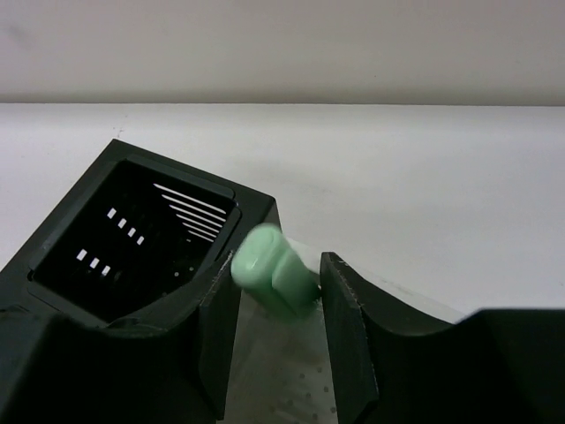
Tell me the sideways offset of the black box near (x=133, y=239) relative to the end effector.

Left: 9.5 cm.

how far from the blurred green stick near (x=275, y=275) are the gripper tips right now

2.4 cm.

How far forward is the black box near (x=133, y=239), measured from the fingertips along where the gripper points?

5.0 cm.

